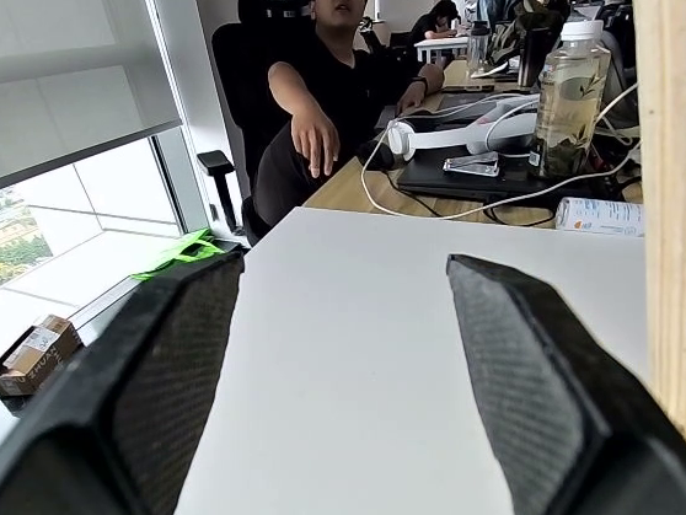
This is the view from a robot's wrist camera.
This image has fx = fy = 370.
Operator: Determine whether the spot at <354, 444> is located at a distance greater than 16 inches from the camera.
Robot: No.
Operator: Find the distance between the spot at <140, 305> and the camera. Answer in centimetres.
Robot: Approx. 6.7 centimetres.
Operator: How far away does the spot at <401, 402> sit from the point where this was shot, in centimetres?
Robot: Approx. 26.3 centimetres.
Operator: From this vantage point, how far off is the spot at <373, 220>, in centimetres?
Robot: Approx. 52.4 centimetres.
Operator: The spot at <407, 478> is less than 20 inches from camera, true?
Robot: Yes.
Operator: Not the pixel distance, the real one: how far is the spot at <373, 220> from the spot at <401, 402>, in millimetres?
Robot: Approx. 304 millimetres.
